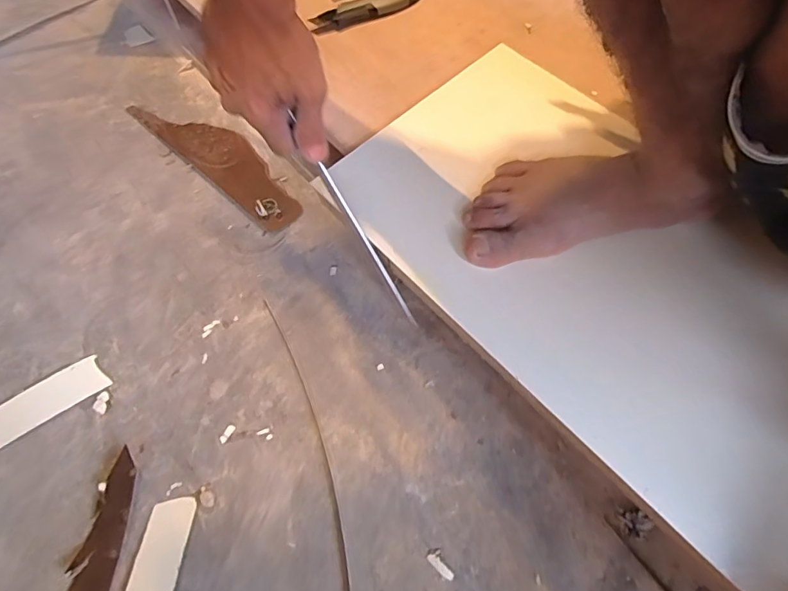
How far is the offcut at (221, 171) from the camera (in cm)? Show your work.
Opposite edges: (135, 105), (281, 230)
True size ≈ 27.4 cm
Size in pixels = sqrt((281 - 135)^2 + (230 - 105)^2) = 192 px
Focal length ≈ 490 px
Distance from the camera = focal length * true size / size in pixels = 490 * 27.4 / 192 = 69.9 cm
